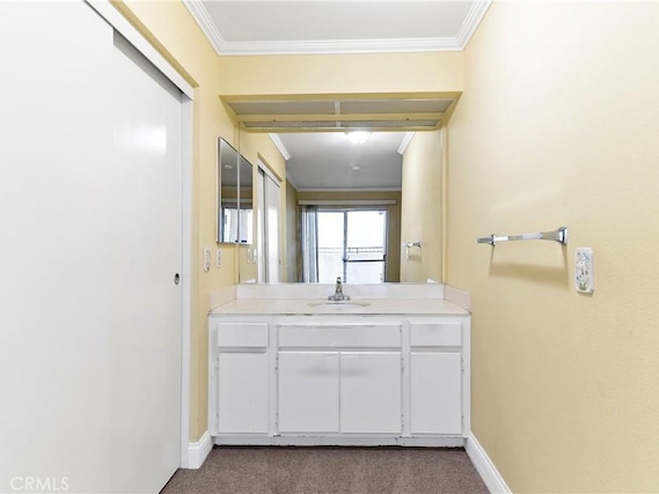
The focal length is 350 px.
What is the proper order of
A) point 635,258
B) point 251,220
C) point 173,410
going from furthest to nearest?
1. point 251,220
2. point 173,410
3. point 635,258

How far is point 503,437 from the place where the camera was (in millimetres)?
1534

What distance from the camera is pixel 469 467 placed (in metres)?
1.81

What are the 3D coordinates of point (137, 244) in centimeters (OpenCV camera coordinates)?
(-78, -1, 147)

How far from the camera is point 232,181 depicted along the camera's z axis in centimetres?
229

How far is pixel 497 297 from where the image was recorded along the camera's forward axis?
160 cm

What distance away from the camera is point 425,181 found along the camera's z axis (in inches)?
97.8

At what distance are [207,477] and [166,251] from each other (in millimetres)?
1147

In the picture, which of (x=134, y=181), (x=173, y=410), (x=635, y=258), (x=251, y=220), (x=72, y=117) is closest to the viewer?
(x=635, y=258)

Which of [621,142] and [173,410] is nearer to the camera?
[621,142]

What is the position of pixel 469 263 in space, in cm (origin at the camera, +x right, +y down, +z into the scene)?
(79, 9, 197)

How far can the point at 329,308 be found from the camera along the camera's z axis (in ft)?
7.23

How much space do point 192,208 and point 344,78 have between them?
118 cm

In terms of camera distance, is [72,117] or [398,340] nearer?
[72,117]

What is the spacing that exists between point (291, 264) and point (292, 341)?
0.71m

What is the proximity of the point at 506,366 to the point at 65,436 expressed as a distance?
1.61 metres

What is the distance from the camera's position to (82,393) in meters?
1.14

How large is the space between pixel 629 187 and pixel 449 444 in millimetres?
1702

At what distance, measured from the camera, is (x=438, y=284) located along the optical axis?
2418 mm

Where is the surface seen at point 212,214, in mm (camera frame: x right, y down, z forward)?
(-676, -188, 2076)

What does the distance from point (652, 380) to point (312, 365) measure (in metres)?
1.49

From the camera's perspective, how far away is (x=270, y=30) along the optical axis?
2.01m

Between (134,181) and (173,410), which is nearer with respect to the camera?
(134,181)
